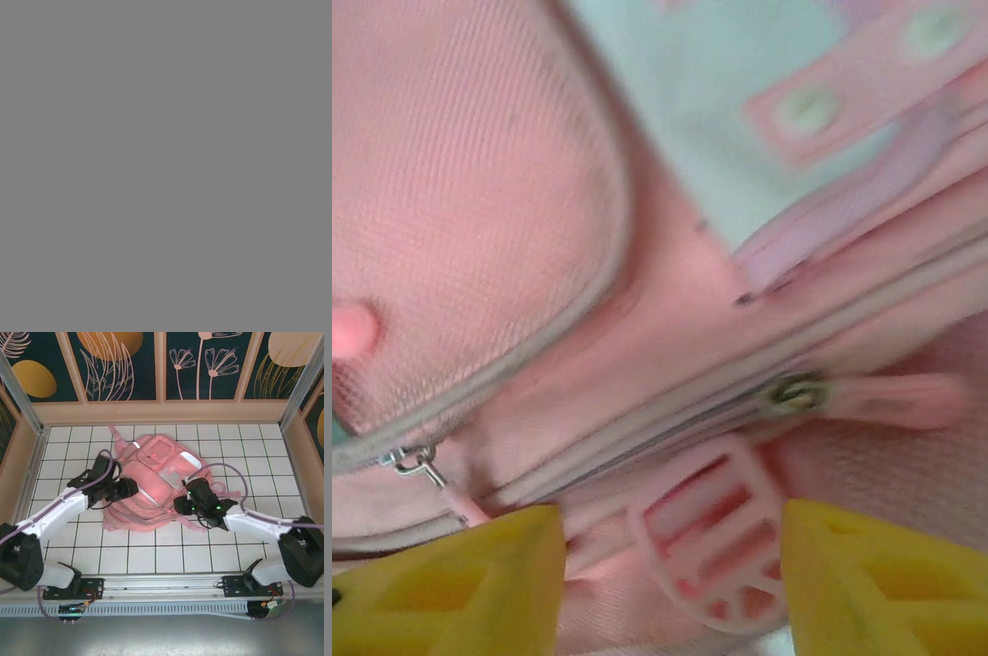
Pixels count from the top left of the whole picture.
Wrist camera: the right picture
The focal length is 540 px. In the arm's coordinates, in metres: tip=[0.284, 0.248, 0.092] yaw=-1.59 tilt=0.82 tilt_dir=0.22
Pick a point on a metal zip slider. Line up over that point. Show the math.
Metal zip slider: at (794, 394)
Going straight down, the gripper lands at: (682, 531)
Error right in the picture ≈ 0.023 m
Error up in the picture ≈ 0.025 m
Picture right, in the arm's axes = (cos(yaw), sin(yaw)) = (cos(-1.59), sin(-1.59)) = (-0.019, -1.000)
Picture up, in the arm's axes = (-sin(yaw), cos(yaw)) = (1.000, -0.019)
Move = error right × picture right + error up × picture up = 0.023 × (-0.019, -1.000) + 0.025 × (1.000, -0.019) = (0.025, -0.023) m
Goal = tip + move = (0.284, 0.248) + (0.025, -0.023) = (0.309, 0.225) m
Distance to move = √(0.025² + (-0.023)²) = 0.034 m
Already lined up (within 0.02 m)? 0.034 ≥ 0.02, so no
